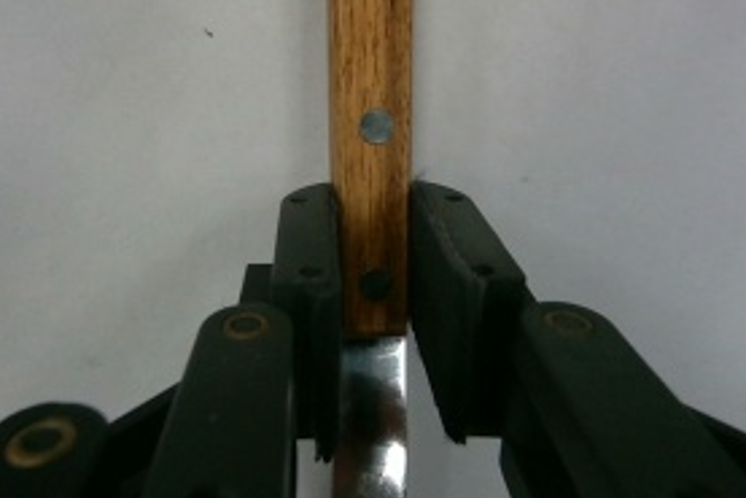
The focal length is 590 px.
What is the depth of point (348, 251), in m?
0.088
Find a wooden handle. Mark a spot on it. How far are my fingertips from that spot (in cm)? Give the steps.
Where the fingertips would meet: at (376, 224), depth ≈ 11.2 cm
Wooden handle: at (375, 79), depth ≈ 8.6 cm
Ahead = object depth - fingertip depth = 8.6 - 11.2 = -2.6 cm
Right of the fingertips ≈ -0.3 cm
Down from the fingertips ≈ -2.3 cm
Total distance = √(ahead² + right² + down²) = √((-2.6)² + (-0.3)² + (-2.3)²) = 3.5 cm
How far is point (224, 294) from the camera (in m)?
0.111
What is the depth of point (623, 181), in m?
0.112
